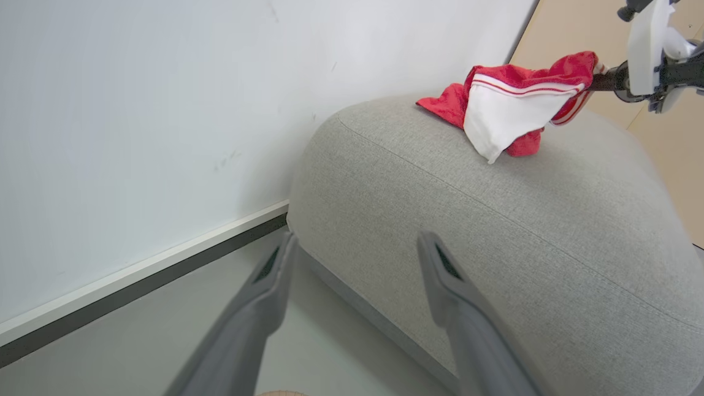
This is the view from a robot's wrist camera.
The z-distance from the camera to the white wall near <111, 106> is 0.327 m.
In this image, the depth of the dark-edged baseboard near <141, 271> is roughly 0.451 m.
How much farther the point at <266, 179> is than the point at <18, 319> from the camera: 0.254 m.
